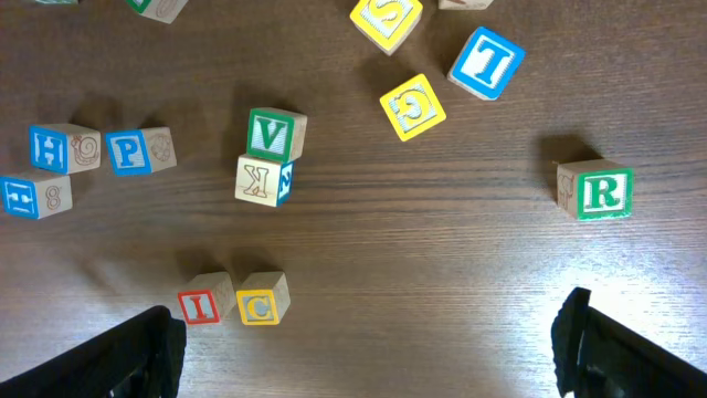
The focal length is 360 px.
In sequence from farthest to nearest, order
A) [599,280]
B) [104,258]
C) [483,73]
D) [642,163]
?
[104,258]
[599,280]
[642,163]
[483,73]

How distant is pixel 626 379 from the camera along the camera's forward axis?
0.069m

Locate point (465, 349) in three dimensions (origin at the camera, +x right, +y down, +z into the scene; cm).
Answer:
(9.3, 12.3, 28.8)

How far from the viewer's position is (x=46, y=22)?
0.878 feet

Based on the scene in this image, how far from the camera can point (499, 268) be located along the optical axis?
0.266m

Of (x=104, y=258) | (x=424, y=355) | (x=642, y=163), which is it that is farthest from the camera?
(x=104, y=258)

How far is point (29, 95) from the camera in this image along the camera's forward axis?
0.286 m

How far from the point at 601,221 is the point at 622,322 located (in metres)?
0.082

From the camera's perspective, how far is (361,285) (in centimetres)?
28.6

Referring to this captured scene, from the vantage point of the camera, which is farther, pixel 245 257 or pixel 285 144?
pixel 245 257

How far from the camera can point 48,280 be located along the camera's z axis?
1.091 feet

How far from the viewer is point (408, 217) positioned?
266 millimetres

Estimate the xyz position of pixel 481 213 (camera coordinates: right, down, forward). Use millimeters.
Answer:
(94, 12, 257)

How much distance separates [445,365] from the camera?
295mm

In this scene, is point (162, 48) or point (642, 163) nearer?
point (642, 163)

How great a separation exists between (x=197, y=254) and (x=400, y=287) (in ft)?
0.561

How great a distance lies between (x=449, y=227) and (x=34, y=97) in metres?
0.342

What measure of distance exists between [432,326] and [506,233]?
9.5cm

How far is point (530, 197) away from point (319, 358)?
216 mm

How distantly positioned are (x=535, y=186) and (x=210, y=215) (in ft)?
0.806

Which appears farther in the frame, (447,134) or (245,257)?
(245,257)

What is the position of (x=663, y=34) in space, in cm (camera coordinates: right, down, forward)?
(18.8, -9.8, 21.3)

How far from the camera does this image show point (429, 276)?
27.6cm
